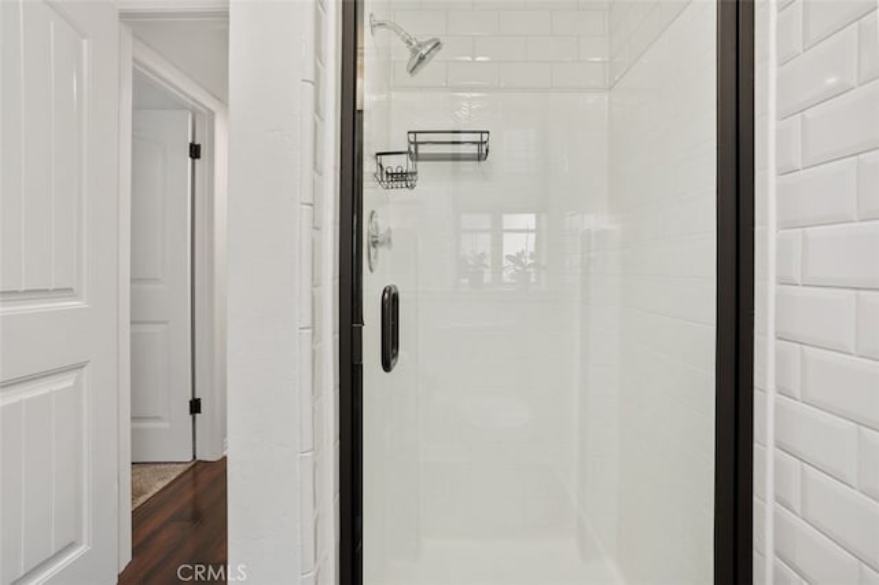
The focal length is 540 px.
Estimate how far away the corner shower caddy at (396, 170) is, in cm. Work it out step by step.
Opposite edges: (374, 171), (417, 171)
Actual size ≈ 11.3 cm
Apparent size = 417 − 374 = 43 px
Depth = focal length × actual size / apparent size = 540 × 11.3 / 43 = 141.9 cm
